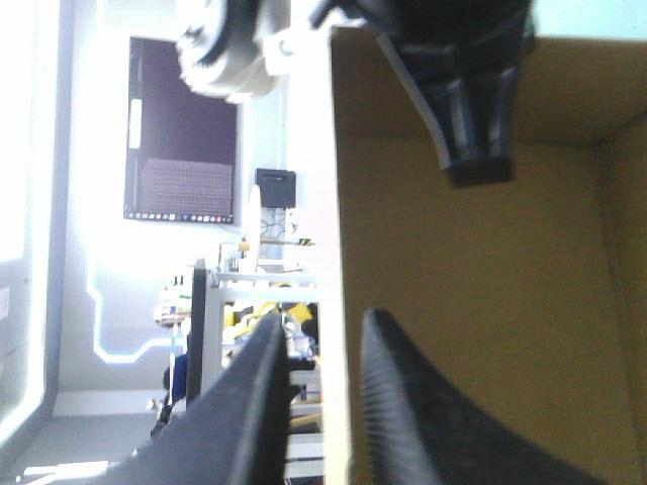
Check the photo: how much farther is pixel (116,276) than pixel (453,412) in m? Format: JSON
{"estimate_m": 4.4}
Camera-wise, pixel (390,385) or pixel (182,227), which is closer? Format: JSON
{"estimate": "pixel (390,385)"}
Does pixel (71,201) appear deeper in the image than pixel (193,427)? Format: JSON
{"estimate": true}
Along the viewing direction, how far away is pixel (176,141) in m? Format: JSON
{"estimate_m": 4.4}
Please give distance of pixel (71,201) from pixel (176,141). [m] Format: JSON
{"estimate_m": 1.0}
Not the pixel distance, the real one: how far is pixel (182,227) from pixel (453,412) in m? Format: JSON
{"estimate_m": 4.6}
